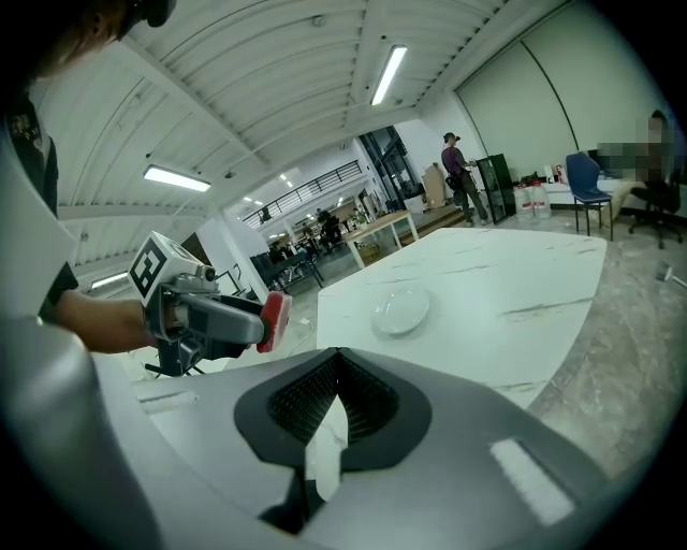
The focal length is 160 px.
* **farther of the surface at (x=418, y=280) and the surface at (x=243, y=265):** the surface at (x=243, y=265)
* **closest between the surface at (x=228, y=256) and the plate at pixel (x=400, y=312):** the plate at pixel (x=400, y=312)
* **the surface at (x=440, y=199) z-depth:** 3.9 metres
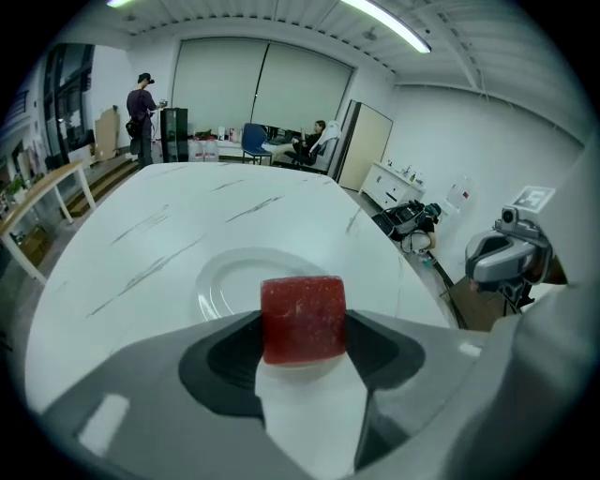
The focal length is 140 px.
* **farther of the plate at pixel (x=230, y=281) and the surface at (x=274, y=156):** the surface at (x=274, y=156)
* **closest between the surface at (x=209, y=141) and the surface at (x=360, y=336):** the surface at (x=360, y=336)
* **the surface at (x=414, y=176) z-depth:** 1.8 metres
